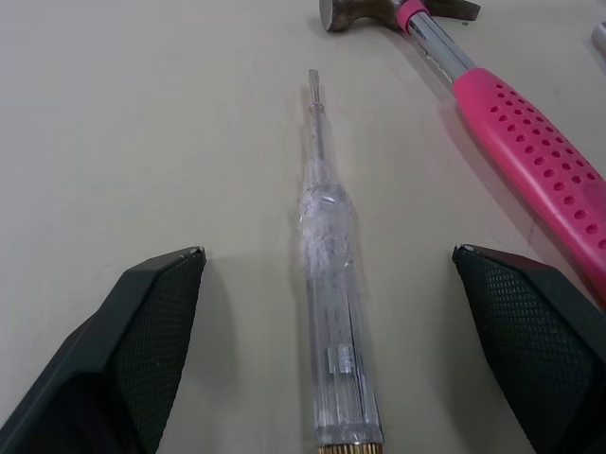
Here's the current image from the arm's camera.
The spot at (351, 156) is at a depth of 4.9 in.
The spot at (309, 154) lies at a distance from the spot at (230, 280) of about 1.9 in.
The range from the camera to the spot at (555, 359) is 2.4 in.
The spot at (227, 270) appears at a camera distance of 4.1 in.
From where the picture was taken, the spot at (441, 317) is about 3.7 in away.
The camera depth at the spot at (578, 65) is 6.3 in.
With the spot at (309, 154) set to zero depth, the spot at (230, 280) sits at -0.8 in.
